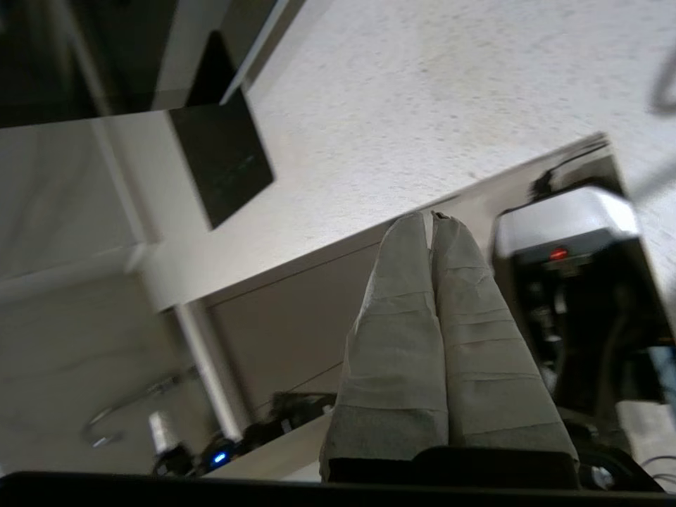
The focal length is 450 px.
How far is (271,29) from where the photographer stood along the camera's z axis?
1.474ft

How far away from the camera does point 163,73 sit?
44.6 centimetres

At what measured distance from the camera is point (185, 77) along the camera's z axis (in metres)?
0.460

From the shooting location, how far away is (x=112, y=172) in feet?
4.152

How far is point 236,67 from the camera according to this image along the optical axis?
1.527 ft

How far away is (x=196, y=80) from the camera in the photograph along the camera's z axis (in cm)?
46.9

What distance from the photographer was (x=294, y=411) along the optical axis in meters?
0.847
